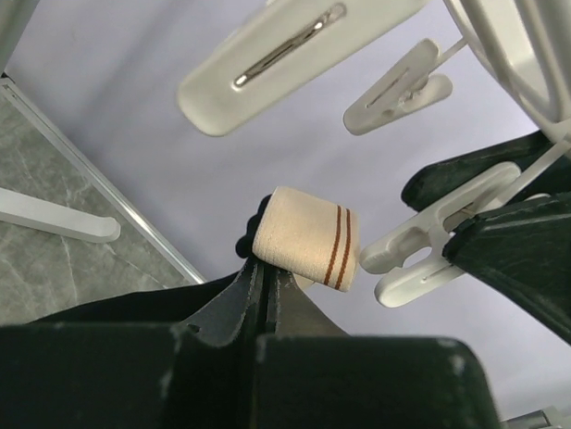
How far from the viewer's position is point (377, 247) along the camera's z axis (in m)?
0.116

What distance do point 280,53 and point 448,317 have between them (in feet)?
1.905

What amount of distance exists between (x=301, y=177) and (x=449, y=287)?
276 mm

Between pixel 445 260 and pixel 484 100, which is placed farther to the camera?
pixel 484 100

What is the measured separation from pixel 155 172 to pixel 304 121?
0.786 feet

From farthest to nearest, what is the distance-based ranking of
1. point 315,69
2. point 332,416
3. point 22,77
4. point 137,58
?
point 22,77 → point 137,58 → point 315,69 → point 332,416

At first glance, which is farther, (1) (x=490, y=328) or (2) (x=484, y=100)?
(1) (x=490, y=328)

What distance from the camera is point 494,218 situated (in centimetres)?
8.8

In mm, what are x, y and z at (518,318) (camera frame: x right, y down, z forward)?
(352, 156, 539)

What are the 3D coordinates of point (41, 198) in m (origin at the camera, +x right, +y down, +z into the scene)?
(-0.301, -0.019, 0.442)

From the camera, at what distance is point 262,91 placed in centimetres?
7.8

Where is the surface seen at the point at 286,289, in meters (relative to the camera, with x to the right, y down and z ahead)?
(0.000, 0.021, 0.102)

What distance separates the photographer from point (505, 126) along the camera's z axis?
0.422 meters

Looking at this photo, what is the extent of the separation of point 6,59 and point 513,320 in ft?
2.212

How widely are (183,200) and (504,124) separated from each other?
17.42 inches

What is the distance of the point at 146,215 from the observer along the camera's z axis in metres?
0.579

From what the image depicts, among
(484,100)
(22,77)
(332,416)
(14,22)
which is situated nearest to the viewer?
(332,416)

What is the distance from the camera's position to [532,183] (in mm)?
112

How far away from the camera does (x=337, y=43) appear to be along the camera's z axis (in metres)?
0.071

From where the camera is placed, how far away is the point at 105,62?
48.8 centimetres

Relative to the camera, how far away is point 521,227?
0.087 m

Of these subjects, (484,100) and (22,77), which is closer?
(484,100)

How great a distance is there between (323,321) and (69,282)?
428 mm
